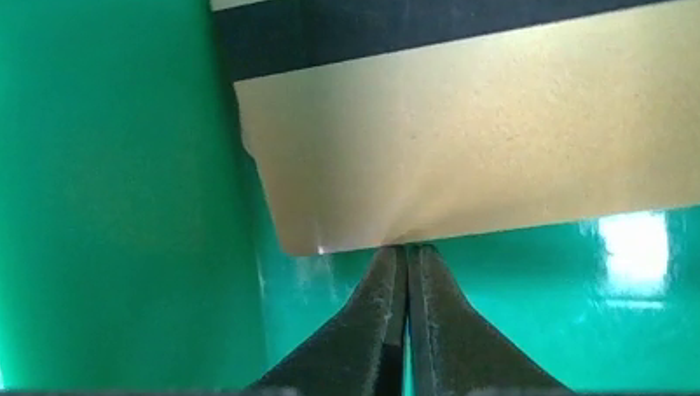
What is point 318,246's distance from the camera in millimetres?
142

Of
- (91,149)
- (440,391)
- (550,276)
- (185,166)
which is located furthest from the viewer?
(550,276)

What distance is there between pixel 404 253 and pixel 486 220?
0.016 m

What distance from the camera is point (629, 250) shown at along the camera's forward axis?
144mm

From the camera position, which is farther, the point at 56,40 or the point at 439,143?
the point at 439,143

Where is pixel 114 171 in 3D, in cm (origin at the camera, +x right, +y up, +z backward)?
(-3.2, 0.4, -10.6)

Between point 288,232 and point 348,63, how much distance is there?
0.034 meters

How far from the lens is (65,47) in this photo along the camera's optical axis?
3.66 inches

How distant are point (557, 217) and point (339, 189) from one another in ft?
0.127

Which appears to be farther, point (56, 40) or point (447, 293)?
point (447, 293)

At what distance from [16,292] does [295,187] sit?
0.058m

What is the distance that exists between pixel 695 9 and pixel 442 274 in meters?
0.057

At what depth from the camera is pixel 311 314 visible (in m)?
0.164

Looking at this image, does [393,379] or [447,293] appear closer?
[393,379]

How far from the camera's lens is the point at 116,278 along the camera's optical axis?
108 mm

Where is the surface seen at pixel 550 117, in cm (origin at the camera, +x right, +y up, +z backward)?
(3.3, 1.3, -12.3)

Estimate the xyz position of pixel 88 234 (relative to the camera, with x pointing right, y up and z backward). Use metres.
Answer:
(-0.033, -0.005, -0.101)

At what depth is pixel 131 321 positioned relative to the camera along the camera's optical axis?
0.370 ft

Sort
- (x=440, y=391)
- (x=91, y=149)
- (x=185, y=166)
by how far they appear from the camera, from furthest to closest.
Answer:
(x=185, y=166) → (x=91, y=149) → (x=440, y=391)

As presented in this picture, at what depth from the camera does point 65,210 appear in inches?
3.77

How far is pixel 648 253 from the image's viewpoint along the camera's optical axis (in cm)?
14.3

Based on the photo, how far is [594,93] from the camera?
12.0 centimetres

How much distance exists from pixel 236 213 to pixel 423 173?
0.039 meters
